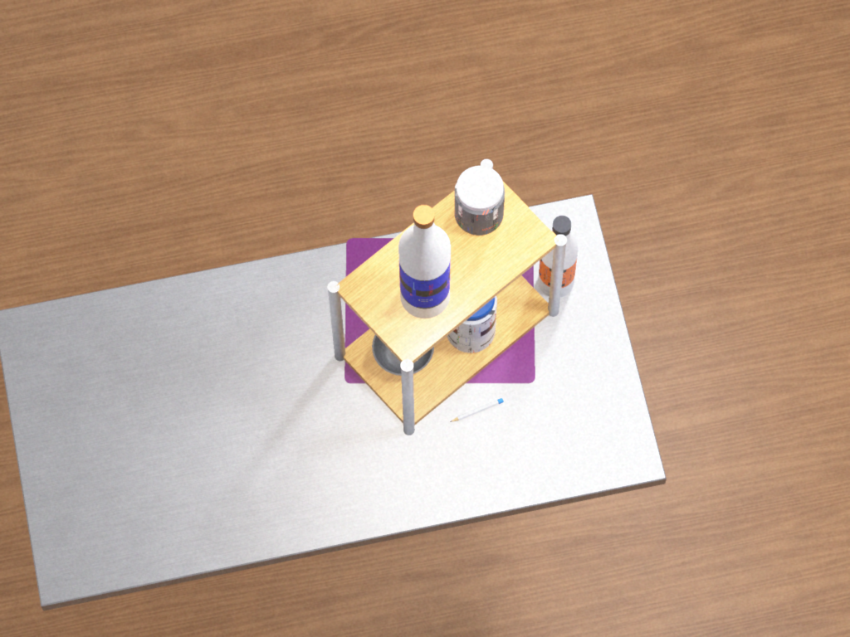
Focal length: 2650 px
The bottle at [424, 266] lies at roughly 386 centimetres from the camera.
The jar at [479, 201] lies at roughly 400 centimetres from the camera.
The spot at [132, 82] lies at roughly 551 centimetres from the camera.
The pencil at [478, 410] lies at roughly 428 centimetres from the camera.
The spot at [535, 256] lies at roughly 408 centimetres from the camera.
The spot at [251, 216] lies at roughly 540 centimetres from the camera.
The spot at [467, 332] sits 423 centimetres from the camera.
